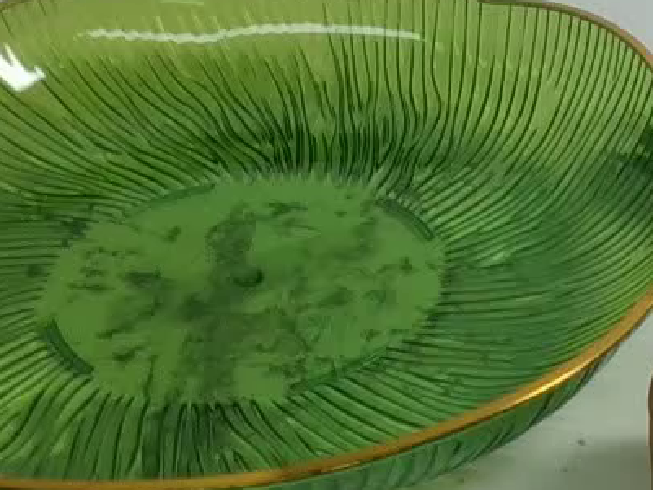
> Estimate how far from the lens the spot at pixel <52, 318> is.
0.415 metres
> What distance separates the spot at pixel <70, 204> from the camera?
0.456 metres
> For this image, determine the depth of the spot at pixel <603, 451>.
0.354 metres
> The spot at pixel <544, 471> or the spot at pixel <204, 254>: which one is nearer the camera?
the spot at pixel <544, 471>
> Need depth of the spot at pixel <601, 8> from the camera.
0.562 metres
> does the camera sit more than 1 metre from the spot at pixel <251, 106>
Reply YES or NO.
NO
